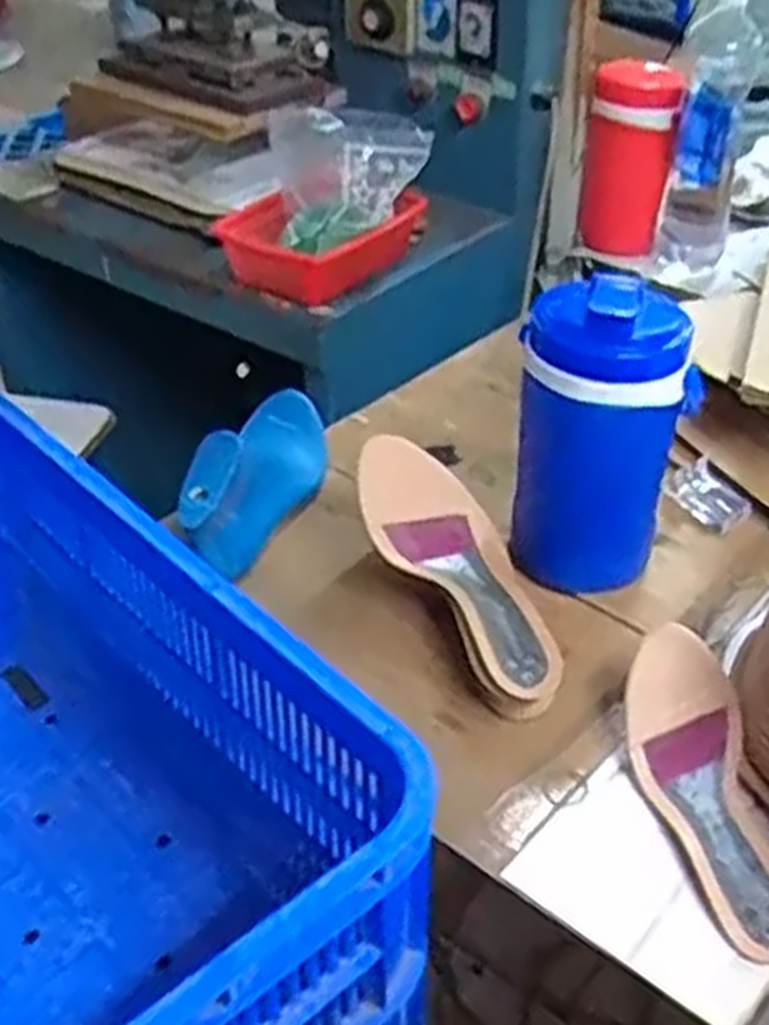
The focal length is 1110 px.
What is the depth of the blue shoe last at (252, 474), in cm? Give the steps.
Edges: (314, 405), (189, 544)
Actual span: about 15.9 cm
Span in pixels = sqrt((314 - 189)^2 + (544 - 405)^2) = 187 px
Depth = focal length * actual span / span in pixels = 1110 * 15.9 / 187 = 94.4 cm
